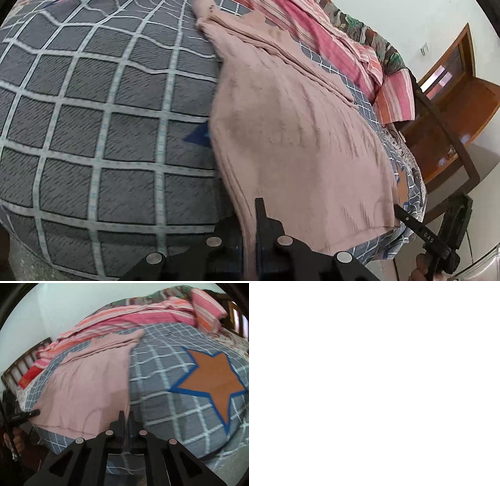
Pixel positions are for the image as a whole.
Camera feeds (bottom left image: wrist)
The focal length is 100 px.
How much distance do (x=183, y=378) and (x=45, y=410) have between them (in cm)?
34.6

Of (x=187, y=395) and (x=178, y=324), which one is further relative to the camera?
(x=178, y=324)

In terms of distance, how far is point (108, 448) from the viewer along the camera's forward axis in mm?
63

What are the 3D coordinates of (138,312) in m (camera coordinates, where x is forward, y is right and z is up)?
(0.416, 0.070, 0.438)

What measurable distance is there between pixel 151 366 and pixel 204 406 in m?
0.113

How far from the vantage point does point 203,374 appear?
4.78 inches

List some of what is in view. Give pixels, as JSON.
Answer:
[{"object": "bed rail", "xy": [23, 361]}]

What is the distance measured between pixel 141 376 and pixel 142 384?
0.68 inches

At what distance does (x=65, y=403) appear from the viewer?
0.558 ft

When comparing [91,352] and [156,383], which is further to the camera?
[91,352]

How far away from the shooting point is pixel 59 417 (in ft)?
0.524

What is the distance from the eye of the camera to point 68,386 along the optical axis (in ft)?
0.684

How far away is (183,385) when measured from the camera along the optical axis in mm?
127

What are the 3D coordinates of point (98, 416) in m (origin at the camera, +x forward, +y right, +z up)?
(0.132, -0.041, -0.039)

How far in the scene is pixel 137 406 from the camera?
135 mm

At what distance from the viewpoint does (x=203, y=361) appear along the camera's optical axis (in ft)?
0.427

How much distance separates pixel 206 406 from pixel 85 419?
0.612 feet
